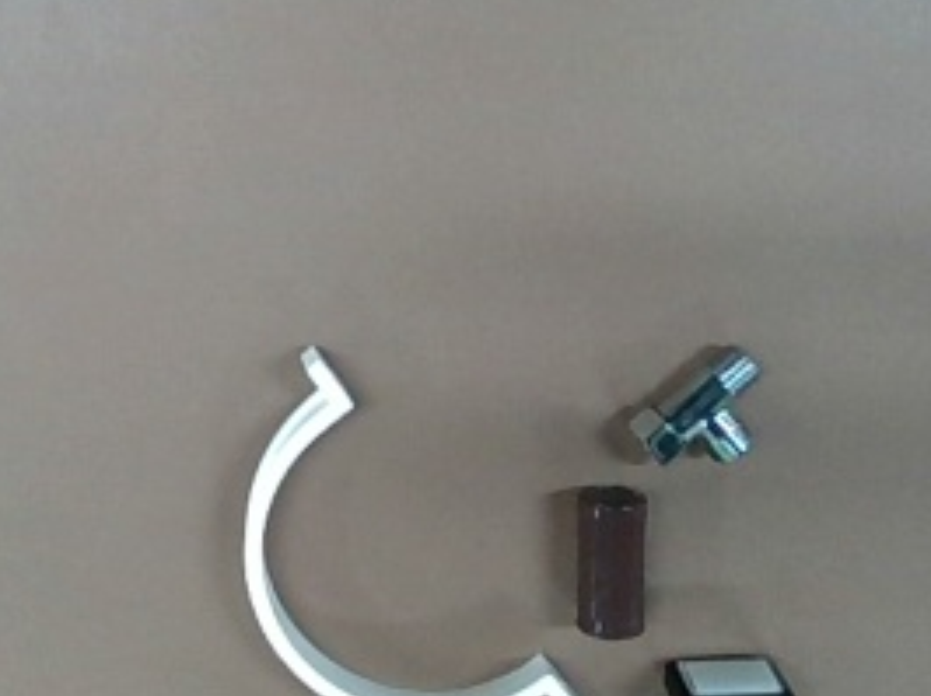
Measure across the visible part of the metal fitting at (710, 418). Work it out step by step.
True size ≈ 4.1 cm
Endpoints: (684, 384), (739, 456)
Size in the image = √((739 - 684)² + (456 - 384)²) = 91 px
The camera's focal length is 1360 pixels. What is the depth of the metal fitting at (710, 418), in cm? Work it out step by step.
Distance = focal length × true size / size in the image = 1360 × 4.1 / 91 = 61.3 cm
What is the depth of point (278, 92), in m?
0.571
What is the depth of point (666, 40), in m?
0.572
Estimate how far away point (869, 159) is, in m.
0.582
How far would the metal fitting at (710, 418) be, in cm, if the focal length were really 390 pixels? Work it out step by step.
Distance = focal length × true size / size in the image = 390 × 4.1 / 91 = 17.6 cm
